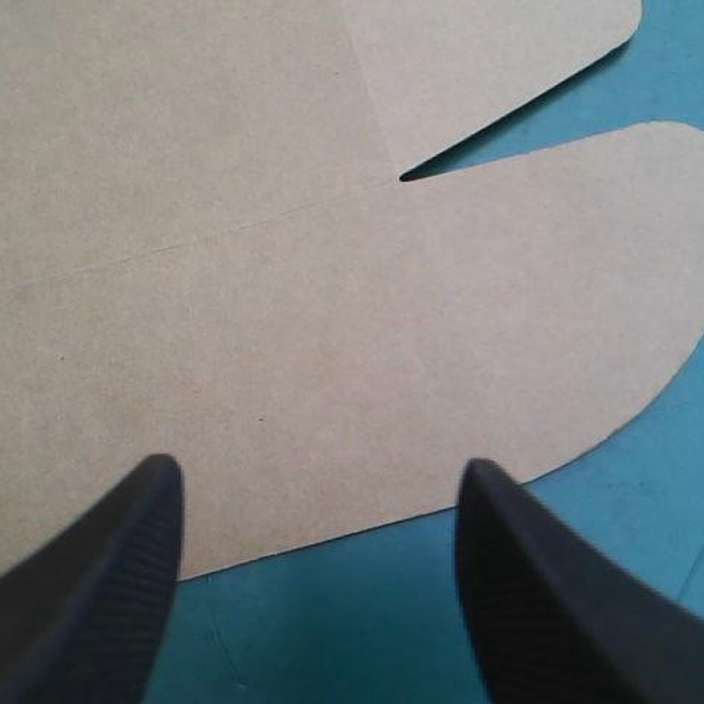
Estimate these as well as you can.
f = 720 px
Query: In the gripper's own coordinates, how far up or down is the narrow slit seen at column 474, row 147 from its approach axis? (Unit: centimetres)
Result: It's 4.1 cm up in the gripper's frame.
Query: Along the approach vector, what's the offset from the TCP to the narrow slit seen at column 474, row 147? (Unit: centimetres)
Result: 14.0 cm ahead.
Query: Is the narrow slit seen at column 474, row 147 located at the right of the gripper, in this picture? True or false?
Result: True.
